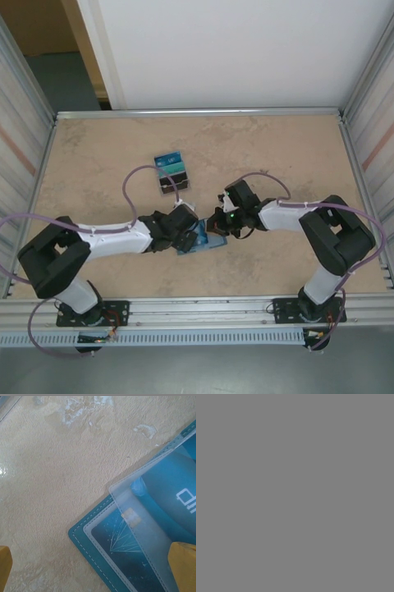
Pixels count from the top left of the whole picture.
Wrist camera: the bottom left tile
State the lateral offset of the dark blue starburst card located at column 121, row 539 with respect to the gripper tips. right 0.022 m
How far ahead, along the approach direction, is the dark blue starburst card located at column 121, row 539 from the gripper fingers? 0.013 m
